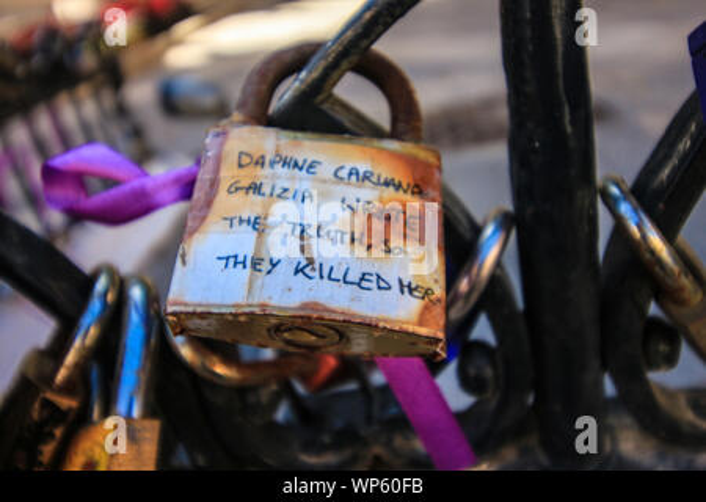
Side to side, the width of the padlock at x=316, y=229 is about 0.046 m.
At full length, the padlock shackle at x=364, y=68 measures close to 0.034 m.
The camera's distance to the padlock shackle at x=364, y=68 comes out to 0.207 m.
